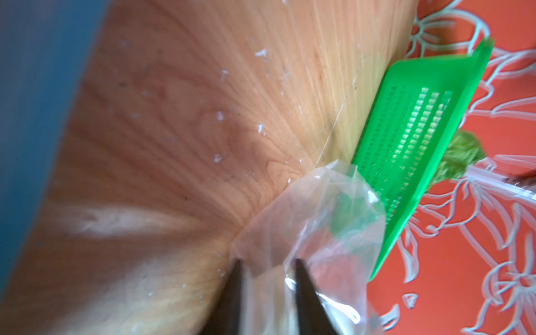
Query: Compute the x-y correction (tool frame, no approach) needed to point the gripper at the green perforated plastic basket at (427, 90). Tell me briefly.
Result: Approximately 7.9 inches to the right and 2.2 inches up.
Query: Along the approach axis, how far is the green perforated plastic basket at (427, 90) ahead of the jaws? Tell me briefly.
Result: 7.5 inches in the pointing direction.
